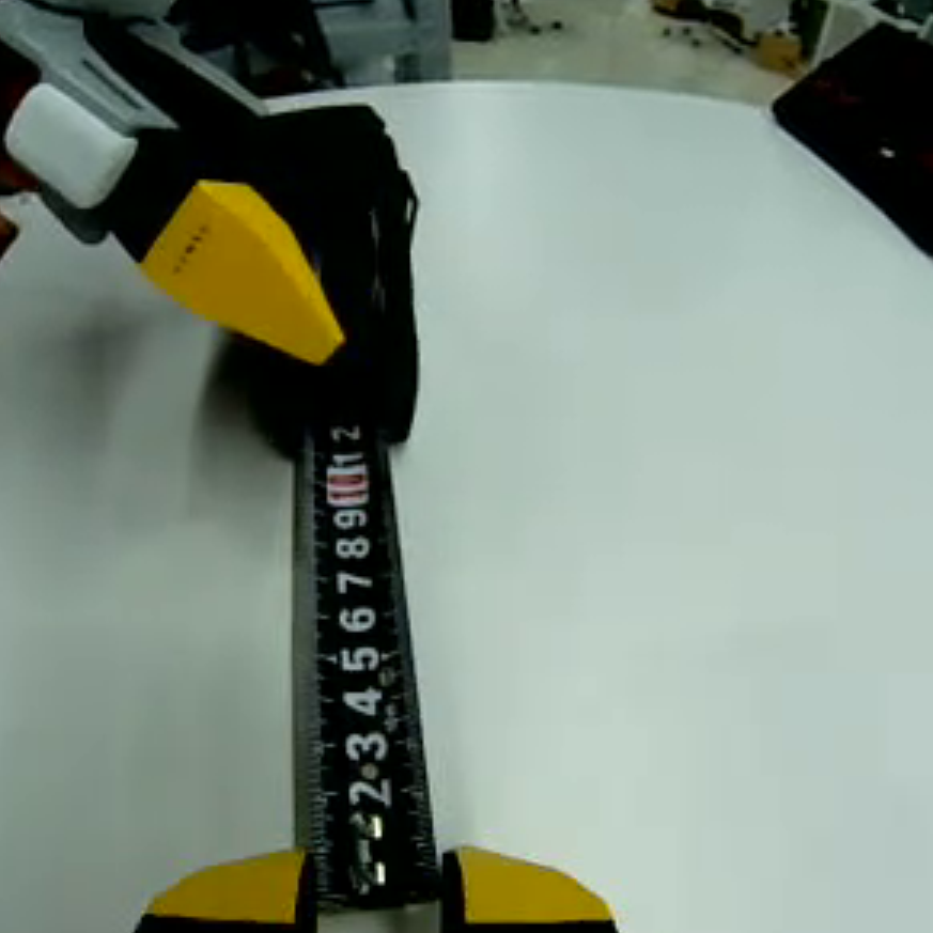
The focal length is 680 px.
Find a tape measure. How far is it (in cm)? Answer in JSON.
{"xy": [367, 835], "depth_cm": 11.2}
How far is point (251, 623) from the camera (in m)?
0.162
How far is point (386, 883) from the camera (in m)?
0.106
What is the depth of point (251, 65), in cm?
80.9
